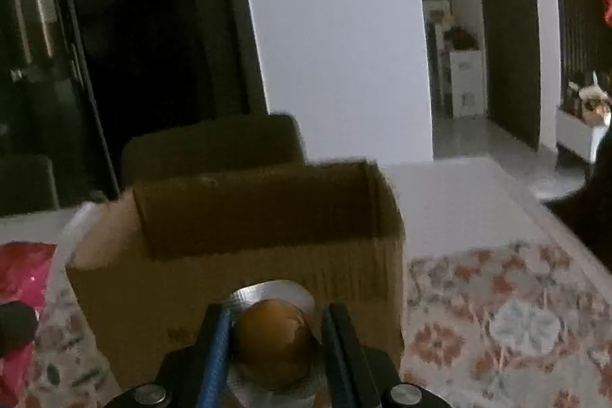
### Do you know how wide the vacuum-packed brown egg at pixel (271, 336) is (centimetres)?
2.3 centimetres

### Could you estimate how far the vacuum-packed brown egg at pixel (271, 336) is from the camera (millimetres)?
113 millimetres

